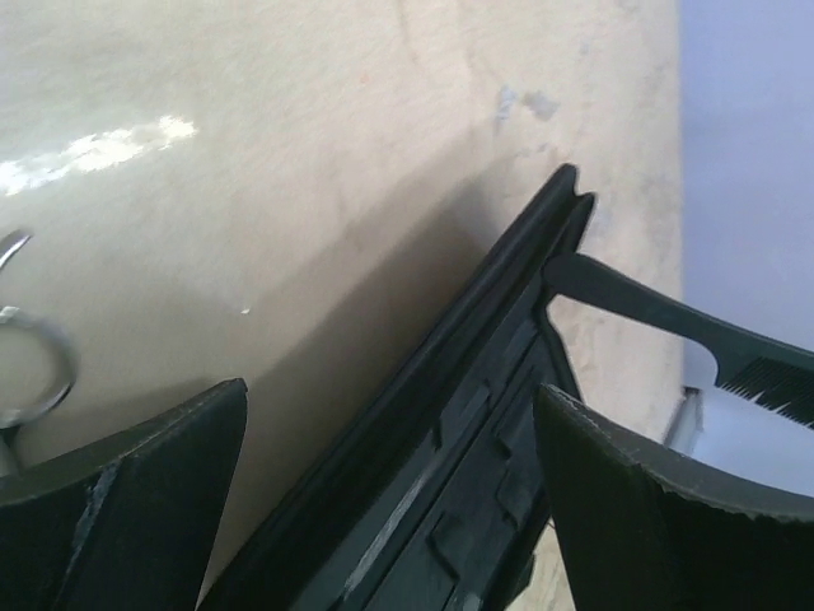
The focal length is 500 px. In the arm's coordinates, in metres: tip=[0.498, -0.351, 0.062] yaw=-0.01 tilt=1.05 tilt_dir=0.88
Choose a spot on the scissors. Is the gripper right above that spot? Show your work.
Scissors: at (48, 334)
Spot straight below the gripper: (303, 370)
Gap right in the picture ~ -0.075 m
Gap up in the picture ~ 0.021 m
Picture right, in the arm's axes = (cos(yaw), sin(yaw)) = (cos(-0.01), sin(-0.01)) = (1.000, -0.010)
Picture up, in the arm's axes = (-sin(yaw), cos(yaw)) = (0.010, 1.000)
Move = gap right * picture right + gap up * picture up = -0.075 * (1.000, -0.010) + 0.021 * (0.010, 1.000) = (-0.075, 0.022) m
Target = tip + move = (0.498, -0.351) + (-0.075, 0.022) = (0.423, -0.329) m
Length of the move = sqrt((-0.075)**2 + 0.022**2) = 0.078 m
Lined up (within 0.02 m)? 0.078 >= 0.02, so no
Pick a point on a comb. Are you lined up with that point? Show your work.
Comb: at (770, 372)
Spot straight below the gripper: (303, 370)
Gap right in the picture ~ 0.137 m
Gap up in the picture ~ -0.005 m
Picture right, in the arm's axes = (cos(yaw), sin(yaw)) = (cos(-0.01), sin(-0.01)) = (1.000, -0.010)
Picture up, in the arm's axes = (-sin(yaw), cos(yaw)) = (0.010, 1.000)
Move = gap right * picture right + gap up * picture up = 0.137 * (1.000, -0.010) + (-0.005) * (0.010, 1.000) = (0.137, -0.006) m
Target = tip + move = (0.498, -0.351) + (0.137, -0.006) = (0.635, -0.357) m
Length of the move = sqrt(0.137**2 + (-0.006)**2) = 0.137 m
Lined up (within 0.02 m)? 0.137 >= 0.02, so no
